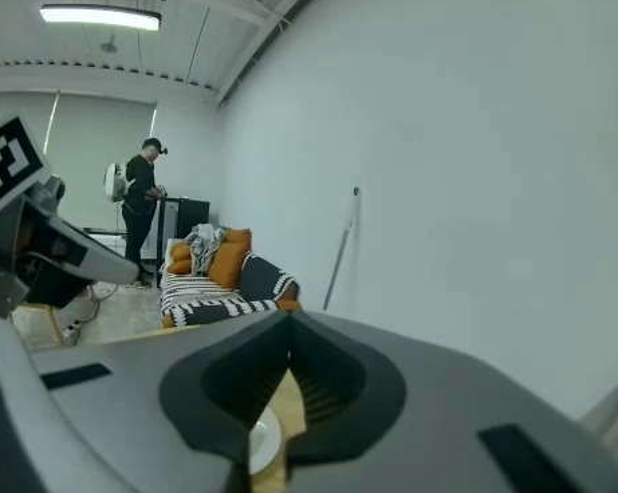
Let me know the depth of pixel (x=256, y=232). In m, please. approximately 1.559 m
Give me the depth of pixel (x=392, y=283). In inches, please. approximately 27.4 in
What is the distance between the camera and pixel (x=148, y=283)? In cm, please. approximately 198.4 cm
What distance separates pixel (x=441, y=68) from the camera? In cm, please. approximately 45.4 cm
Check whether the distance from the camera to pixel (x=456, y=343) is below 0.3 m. no
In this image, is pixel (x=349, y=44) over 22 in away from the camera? yes
